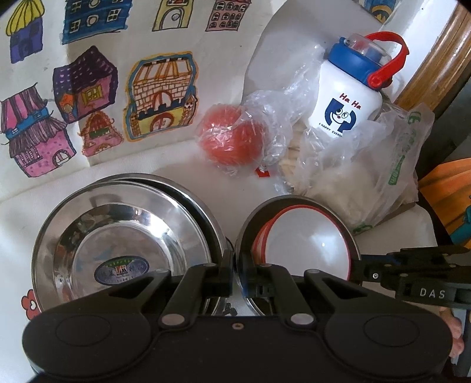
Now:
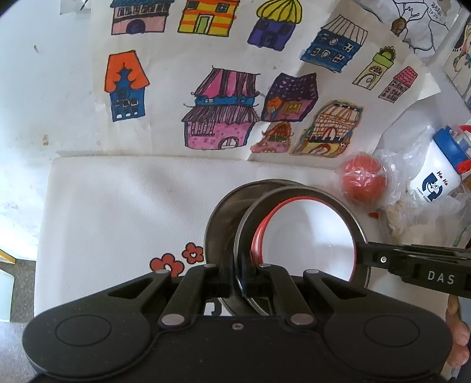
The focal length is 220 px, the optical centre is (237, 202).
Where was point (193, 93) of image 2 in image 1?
[2, 132]
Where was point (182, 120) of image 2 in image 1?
[11, 157]
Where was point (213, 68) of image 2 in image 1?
[2, 102]
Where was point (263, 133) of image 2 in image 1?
[80, 134]
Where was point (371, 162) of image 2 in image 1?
[226, 113]
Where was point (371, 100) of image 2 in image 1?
[197, 38]
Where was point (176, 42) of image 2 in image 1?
out of view
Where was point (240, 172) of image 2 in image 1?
[80, 182]
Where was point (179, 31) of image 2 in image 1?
out of view
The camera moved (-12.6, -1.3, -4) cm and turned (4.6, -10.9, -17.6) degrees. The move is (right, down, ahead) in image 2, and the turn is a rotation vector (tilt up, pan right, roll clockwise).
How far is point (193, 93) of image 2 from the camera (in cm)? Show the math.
Match in image 1: (2, 132)
Lens distortion: too large to triangulate
Estimated depth ≈ 18.6 cm
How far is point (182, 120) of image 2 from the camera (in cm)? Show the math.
Match in image 1: (11, 157)
Lens distortion: too large to triangulate
Estimated depth ≈ 21.3 cm
